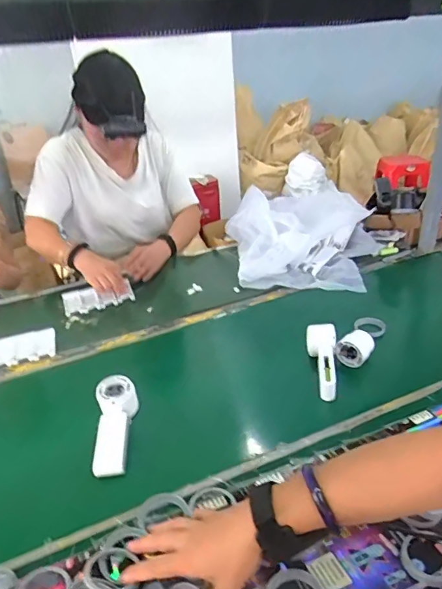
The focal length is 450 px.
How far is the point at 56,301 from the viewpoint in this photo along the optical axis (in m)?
1.120

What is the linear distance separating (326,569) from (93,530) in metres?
0.278

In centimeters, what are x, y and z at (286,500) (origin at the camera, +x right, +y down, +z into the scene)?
(6.1, 19.3, 40.4)

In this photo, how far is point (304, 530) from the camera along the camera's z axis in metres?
0.392

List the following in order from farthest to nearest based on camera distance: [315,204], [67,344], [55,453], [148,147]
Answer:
[148,147] > [315,204] > [55,453] > [67,344]

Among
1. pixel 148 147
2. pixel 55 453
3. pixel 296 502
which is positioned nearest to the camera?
pixel 296 502

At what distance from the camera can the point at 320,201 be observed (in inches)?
45.74

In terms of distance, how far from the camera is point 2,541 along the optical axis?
3.192 ft

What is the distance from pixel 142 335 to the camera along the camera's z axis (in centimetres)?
94.2

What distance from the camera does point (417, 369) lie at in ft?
2.839

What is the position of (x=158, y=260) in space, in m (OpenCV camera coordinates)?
(-0.164, -0.089, 1.223)

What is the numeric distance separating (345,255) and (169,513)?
0.771 metres

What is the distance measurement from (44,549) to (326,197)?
96.1 centimetres

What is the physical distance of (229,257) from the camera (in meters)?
1.216

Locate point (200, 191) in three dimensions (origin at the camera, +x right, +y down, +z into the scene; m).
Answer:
(-0.121, -0.618, 2.827)

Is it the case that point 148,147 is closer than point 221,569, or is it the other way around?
point 221,569

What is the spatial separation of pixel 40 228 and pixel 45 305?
0.201 m

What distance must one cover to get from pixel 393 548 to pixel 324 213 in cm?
85.1

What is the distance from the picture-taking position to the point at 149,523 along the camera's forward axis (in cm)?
53.3

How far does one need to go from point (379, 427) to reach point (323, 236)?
2.135ft

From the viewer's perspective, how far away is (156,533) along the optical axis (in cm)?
47.8

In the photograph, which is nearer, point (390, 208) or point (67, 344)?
point (67, 344)

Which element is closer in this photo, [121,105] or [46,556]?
[46,556]
